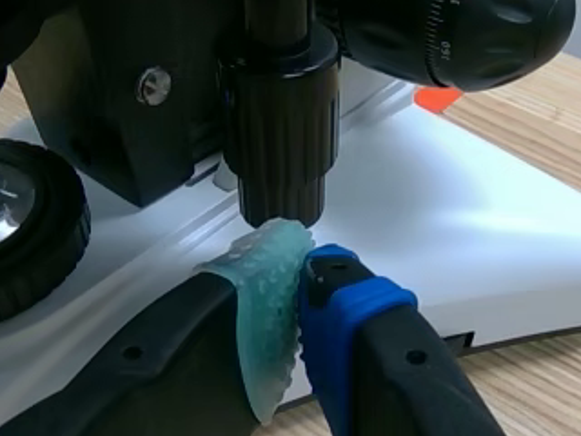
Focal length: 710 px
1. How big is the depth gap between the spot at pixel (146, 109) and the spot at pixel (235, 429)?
about 2.8 in
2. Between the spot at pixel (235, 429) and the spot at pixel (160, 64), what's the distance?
about 3.9 in
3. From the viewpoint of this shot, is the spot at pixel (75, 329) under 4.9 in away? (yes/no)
no
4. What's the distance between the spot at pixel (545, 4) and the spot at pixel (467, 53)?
about 0.9 in
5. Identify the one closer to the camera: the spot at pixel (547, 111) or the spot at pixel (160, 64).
the spot at pixel (160, 64)
